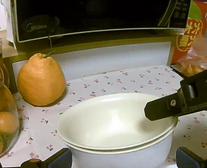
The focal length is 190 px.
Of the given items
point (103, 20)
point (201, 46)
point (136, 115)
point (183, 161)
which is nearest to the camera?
point (183, 161)

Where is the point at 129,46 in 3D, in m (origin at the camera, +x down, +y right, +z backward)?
(-0.102, 0.070, -0.505)

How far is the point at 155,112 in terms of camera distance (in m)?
0.155

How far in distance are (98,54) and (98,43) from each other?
28 millimetres

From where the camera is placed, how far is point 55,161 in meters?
0.112

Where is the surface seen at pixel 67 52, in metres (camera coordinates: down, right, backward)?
(-0.073, -0.085, -0.435)

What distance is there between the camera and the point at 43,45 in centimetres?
41.4

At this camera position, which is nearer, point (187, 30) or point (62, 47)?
point (62, 47)

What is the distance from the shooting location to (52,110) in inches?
13.58

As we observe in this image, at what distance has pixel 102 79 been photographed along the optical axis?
45.5 centimetres

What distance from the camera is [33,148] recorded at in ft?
0.852

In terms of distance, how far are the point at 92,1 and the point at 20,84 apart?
210 millimetres

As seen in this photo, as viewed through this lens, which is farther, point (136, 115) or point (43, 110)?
point (43, 110)

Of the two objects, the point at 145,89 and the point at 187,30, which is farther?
the point at 187,30

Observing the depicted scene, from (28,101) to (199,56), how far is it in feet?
2.073

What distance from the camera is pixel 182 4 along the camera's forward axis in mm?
448

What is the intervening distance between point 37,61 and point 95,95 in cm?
14.1

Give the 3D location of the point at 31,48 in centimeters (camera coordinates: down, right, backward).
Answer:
(-8.3, -16.4, -40.4)

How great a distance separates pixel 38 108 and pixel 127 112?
0.660 ft

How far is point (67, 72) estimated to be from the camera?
0.456 meters

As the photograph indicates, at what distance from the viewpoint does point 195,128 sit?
0.313 metres

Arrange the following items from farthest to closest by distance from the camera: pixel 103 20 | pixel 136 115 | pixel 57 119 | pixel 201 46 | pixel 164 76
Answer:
pixel 201 46
pixel 164 76
pixel 103 20
pixel 57 119
pixel 136 115

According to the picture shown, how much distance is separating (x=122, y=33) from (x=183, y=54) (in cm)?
39.8
